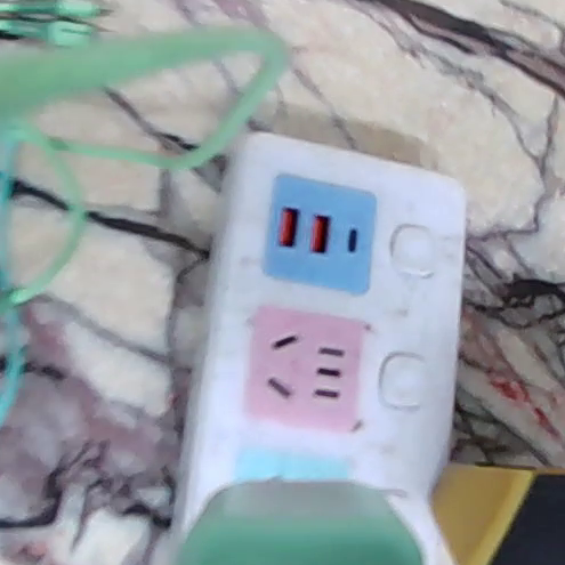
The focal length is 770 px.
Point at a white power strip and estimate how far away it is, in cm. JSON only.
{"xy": [327, 372], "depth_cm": 22.3}
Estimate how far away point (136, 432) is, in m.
0.232
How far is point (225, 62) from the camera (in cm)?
27.7
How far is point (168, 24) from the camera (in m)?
0.276
